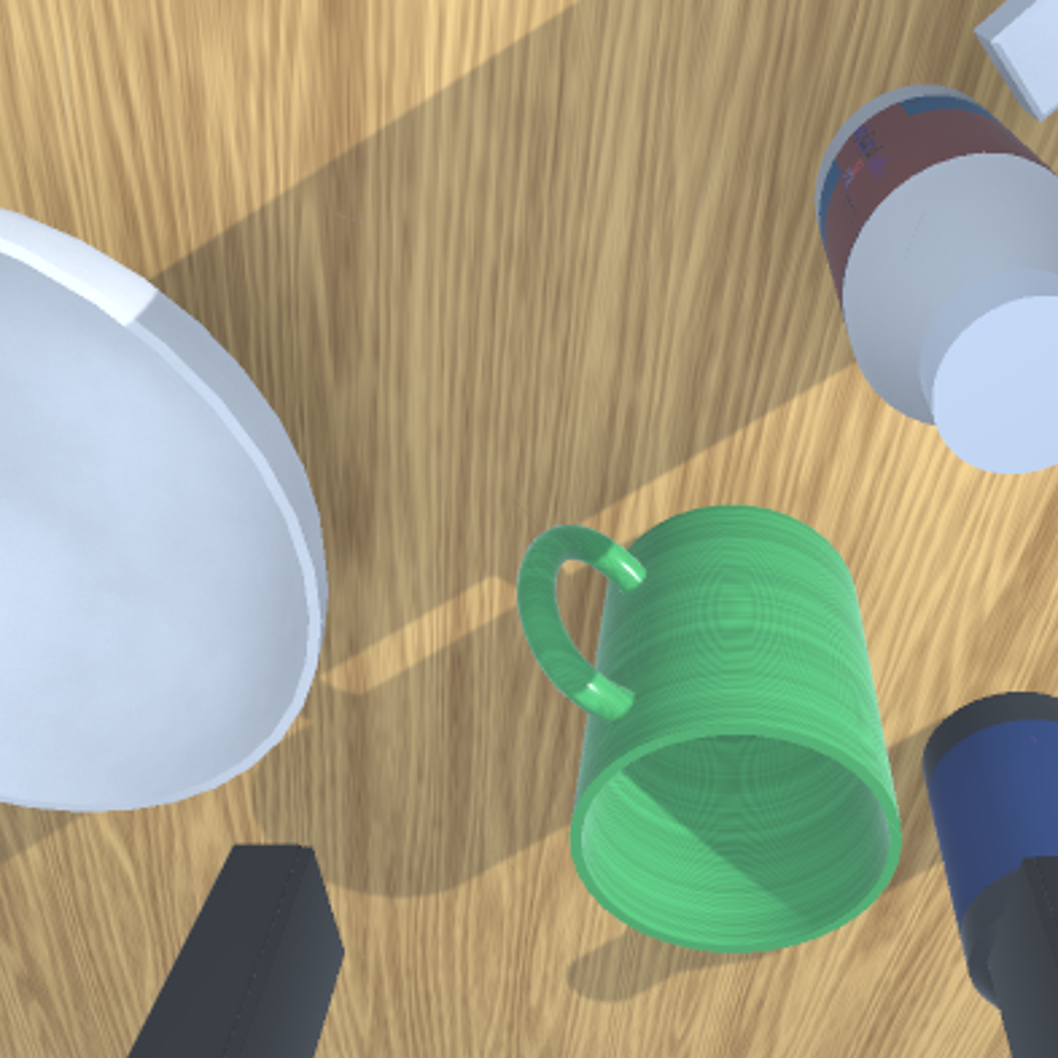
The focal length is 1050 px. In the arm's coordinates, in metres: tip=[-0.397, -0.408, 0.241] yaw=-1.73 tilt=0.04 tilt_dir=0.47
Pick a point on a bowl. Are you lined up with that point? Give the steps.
Bowl: pixel (41, 515)
Where the gripper would land: (695, 295)
Gap right in the picture ≈ -0.202 m
Gap up in the picture ≈ -0.073 m
Picture right, in the arm's axes = (cos(yaw), sin(yaw)) = (cos(-1.73), sin(-1.73)) = (-0.159, -0.987)
Picture up, in the arm's axes = (-sin(yaw), cos(yaw)) = (0.987, -0.159)
Move = gap right × picture right + gap up × picture up = -0.202 × (-0.159, -0.987) + (-0.073) × (0.987, -0.159) = (-0.040, 0.211) m
Target = tip + move = (-0.397, -0.408) + (-0.040, 0.211) = (-0.437, -0.197) m
Length of the move = √((-0.040)² + 0.211²) = 0.215 m
Lined up (within 0.02 m)? 0.215 ≥ 0.02, so no
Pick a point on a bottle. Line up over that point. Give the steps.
Bottle: pixel (970, 281)
Where the gripper would land: (695, 295)
Gap right in the picture ≈ 0.045 m
Gap up in the picture ≈ 0.040 m
Picture right, in the arm's axes = (cos(yaw), sin(yaw)) = (cos(-1.73), sin(-1.73)) = (-0.159, -0.987)
Picture up, in the arm's axes = (-sin(yaw), cos(yaw)) = (0.987, -0.159)
Move = gap right × picture right + gap up × picture up = 0.045 × (-0.159, -0.987) + 0.040 × (0.987, -0.159) = (0.032, -0.051) m
Target = tip + move = (-0.397, -0.408) + (0.032, -0.051) = (-0.365, -0.459) m
Length of the move = √(0.032² + (-0.051)²) = 0.060 m
Already lined up (within 0.02 m)? 0.060 ≥ 0.02, so no
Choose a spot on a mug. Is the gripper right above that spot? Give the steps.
Mug: pixel (703, 666)
Where the gripper would land: (695, 295)
Gap right in the picture ≈ 0.004 m
Gap up in the picture ≈ -0.065 m
Picture right, in the arm's axes = (cos(yaw), sin(yaw)) = (cos(-1.73), sin(-1.73)) = (-0.159, -0.987)
Picture up, in the arm's axes = (-sin(yaw), cos(yaw)) = (0.987, -0.159)
Move = gap right × picture right + gap up × picture up = 0.004 × (-0.159, -0.987) + (-0.065) × (0.987, -0.159) = (-0.065, 0.006) m
Target = tip + move = (-0.397, -0.408) + (-0.065, 0.006) = (-0.462, -0.402) m
Length of the move = √((-0.065)² + 0.006²) = 0.065 m
Lined up (within 0.02 m)? 0.065 ≥ 0.02, so no
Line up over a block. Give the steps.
Block: pixel (1048, 49)
Where the gripper would land: (695, 295)
Gap right in the picture ≈ 0.075 m
Gap up in the picture ≈ 0.063 m
Picture right, in the arm's axes = (cos(yaw), sin(yaw)) = (cos(-1.73), sin(-1.73)) = (-0.159, -0.987)
Picture up, in the arm's axes = (-sin(yaw), cos(yaw)) = (0.987, -0.159)
Move = gap right × picture right + gap up × picture up = 0.075 × (-0.159, -0.987) + 0.063 × (0.987, -0.159) = (0.050, -0.084) m
Target = tip + move = (-0.397, -0.408) + (0.050, -0.084) = (-0.347, -0.492) m
Length of the move = √(0.050² + (-0.084)²) = 0.098 m
Already lined up (within 0.02 m)? 0.098 ≥ 0.02, so no
